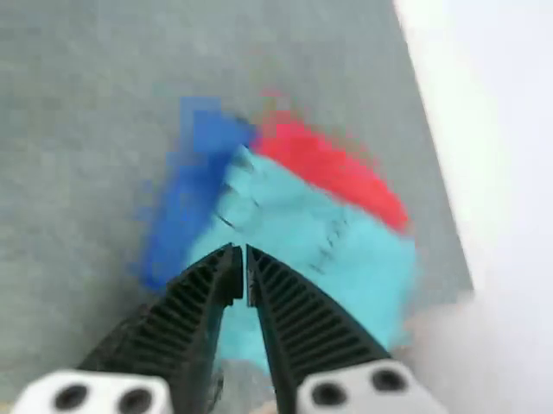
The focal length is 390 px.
Between the blue shirt @ <195, 190> and the turquoise shirt @ <319, 249>, what's the distance?
The distance separating the blue shirt @ <195, 190> and the turquoise shirt @ <319, 249> is roughly 12.8 cm.
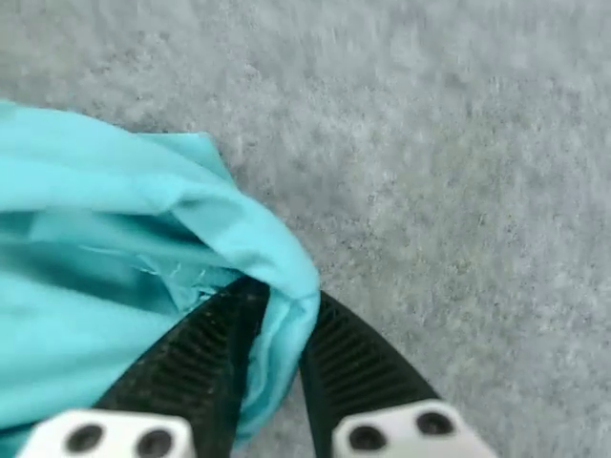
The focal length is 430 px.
Between the point at <106, 343> and the point at <346, 376>, what's the distance?
The distance separating the point at <106, 343> and the point at <346, 376> is roughly 6.9 cm.
